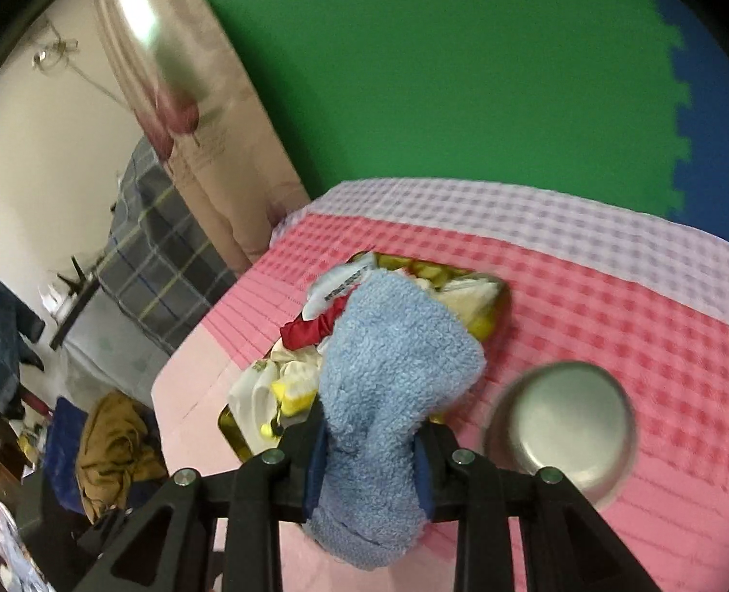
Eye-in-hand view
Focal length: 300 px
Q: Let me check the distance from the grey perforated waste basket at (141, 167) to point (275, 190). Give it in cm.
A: Can't see any grey perforated waste basket
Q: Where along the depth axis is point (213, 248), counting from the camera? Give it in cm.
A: 83.8 cm
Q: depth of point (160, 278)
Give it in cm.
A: 73.1 cm
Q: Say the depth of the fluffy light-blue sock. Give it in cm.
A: 8.9 cm
